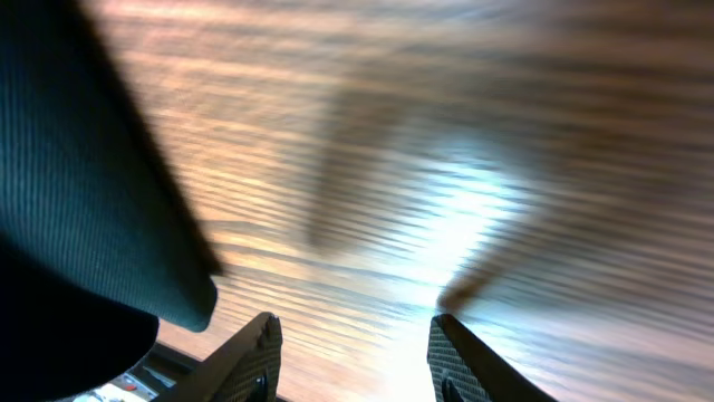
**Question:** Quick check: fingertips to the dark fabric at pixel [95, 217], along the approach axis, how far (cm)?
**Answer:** 0.7 cm in the pointing direction.

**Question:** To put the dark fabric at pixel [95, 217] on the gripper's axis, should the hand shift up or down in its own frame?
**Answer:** Move the gripper up.

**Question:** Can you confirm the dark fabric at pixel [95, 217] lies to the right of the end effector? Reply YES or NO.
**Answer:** NO

